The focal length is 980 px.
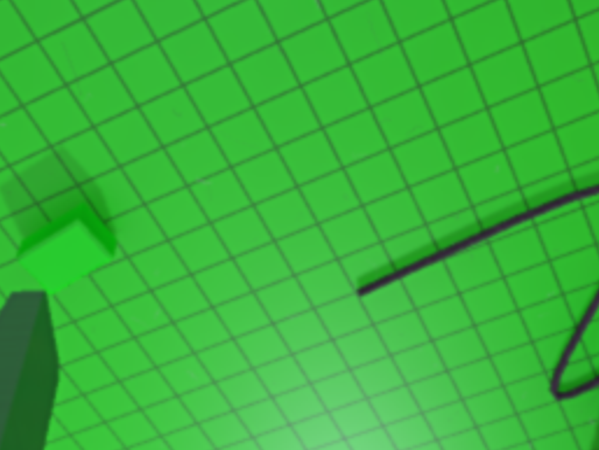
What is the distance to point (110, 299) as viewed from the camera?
48.6 centimetres

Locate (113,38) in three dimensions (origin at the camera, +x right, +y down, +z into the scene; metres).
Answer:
(-0.079, -0.079, 0.409)

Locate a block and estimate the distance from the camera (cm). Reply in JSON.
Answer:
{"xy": [66, 248], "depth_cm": 44.6}

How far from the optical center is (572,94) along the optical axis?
43.1 centimetres

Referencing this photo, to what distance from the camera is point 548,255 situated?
478mm

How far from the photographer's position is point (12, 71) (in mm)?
416

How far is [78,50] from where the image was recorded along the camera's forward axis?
412mm

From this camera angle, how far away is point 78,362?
20.02 inches

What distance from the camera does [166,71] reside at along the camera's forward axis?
41.8 cm

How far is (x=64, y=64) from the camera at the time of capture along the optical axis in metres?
0.415

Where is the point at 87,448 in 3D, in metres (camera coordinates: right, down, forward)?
(-0.120, 0.126, 0.544)
